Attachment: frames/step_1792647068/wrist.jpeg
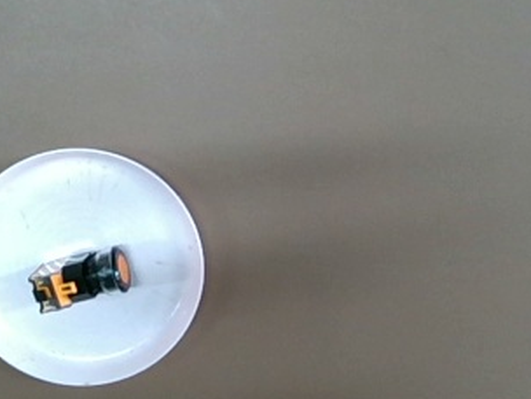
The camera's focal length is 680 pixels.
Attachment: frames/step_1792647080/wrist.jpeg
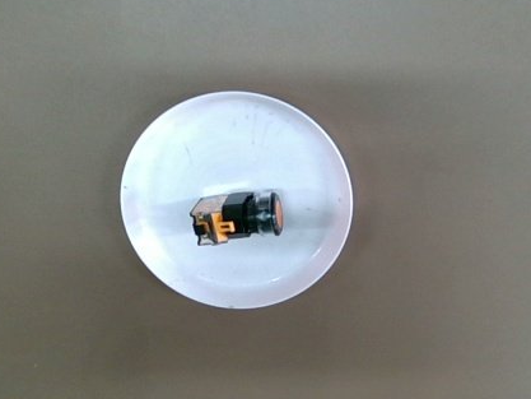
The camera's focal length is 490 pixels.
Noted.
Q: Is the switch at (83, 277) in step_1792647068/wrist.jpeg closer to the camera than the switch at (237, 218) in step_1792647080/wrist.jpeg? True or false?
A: false
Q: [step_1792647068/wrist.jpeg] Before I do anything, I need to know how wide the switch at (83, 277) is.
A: 0.033 metres
